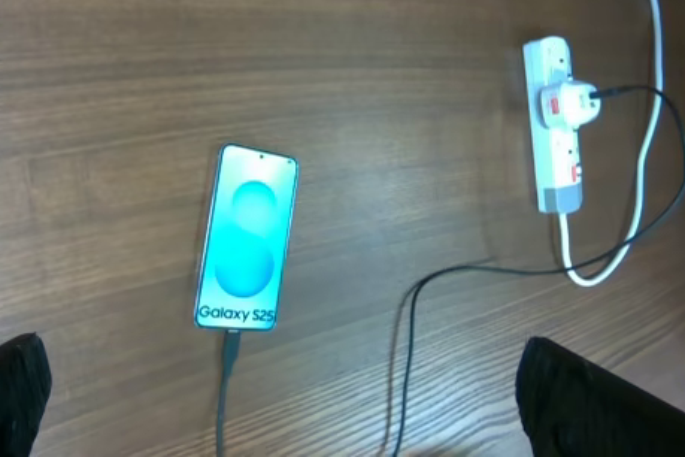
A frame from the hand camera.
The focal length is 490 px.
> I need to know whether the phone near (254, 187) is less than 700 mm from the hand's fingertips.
Yes
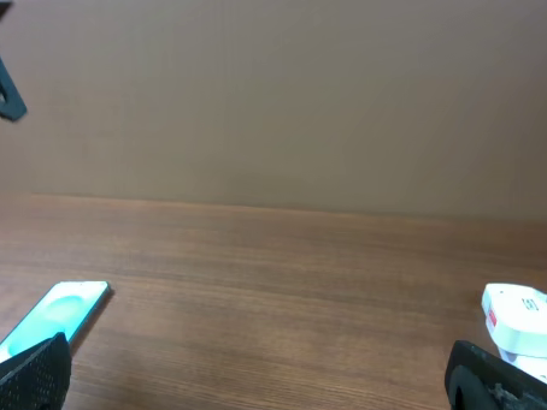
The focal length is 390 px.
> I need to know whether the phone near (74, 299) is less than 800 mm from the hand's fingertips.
Yes
